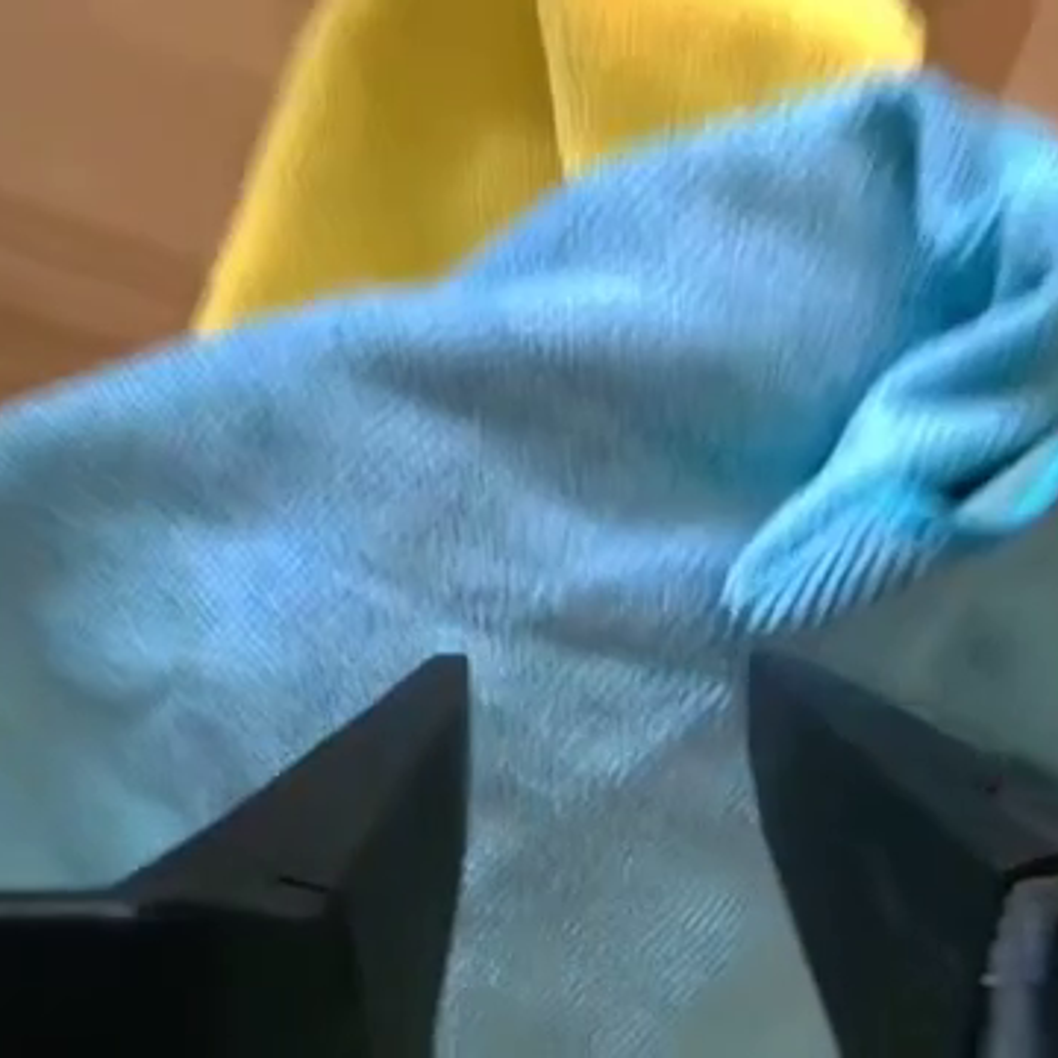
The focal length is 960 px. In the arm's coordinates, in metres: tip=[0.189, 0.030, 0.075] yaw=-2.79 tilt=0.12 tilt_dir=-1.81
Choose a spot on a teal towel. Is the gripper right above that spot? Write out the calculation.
Teal towel: pixel (459, 530)
Spot straight below the gripper: (595, 612)
Gap right in the picture: about -0.018 m
Gap up in the picture: about 0.011 m
Picture right, in the arm's axes = (cos(yaw), sin(yaw)) = (cos(-2.79), sin(-2.79)) = (-0.939, -0.344)
Picture up, in the arm's axes = (-sin(yaw), cos(yaw)) = (0.344, -0.939)
Move = gap right * picture right + gap up * picture up = -0.018 * (-0.939, -0.344) + 0.011 * (0.344, -0.939) = (0.021, -0.004) m
Goal = tip + move = (0.189, 0.030) + (0.021, -0.004) = (0.210, 0.026) m
Length of the move = sqrt(0.021^2 + (-0.004)^2) = 0.021 m
Lined up (within 0.02 m)? 0.021 >= 0.02, so no
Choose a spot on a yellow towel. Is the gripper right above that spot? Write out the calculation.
Yellow towel: pixel (459, 136)
Spot straight below the gripper: (595, 612)
Gap right in the picture: about -0.018 m
Gap up in the picture: about 0.070 m
Picture right, in the arm's axes = (cos(yaw), sin(yaw)) = (cos(-2.79), sin(-2.79)) = (-0.939, -0.344)
Picture up, in the arm's axes = (-sin(yaw), cos(yaw)) = (0.344, -0.939)
Move = gap right * picture right + gap up * picture up = -0.018 * (-0.939, -0.344) + 0.070 * (0.344, -0.939) = (0.041, -0.060) m
Goal = tip + move = (0.189, 0.030) + (0.041, -0.060) = (0.230, -0.030) m
Length of the move = sqrt(0.041^2 + (-0.060)^2) = 0.073 m
Lined up (within 0.02 m)? 0.073 >= 0.02, so no
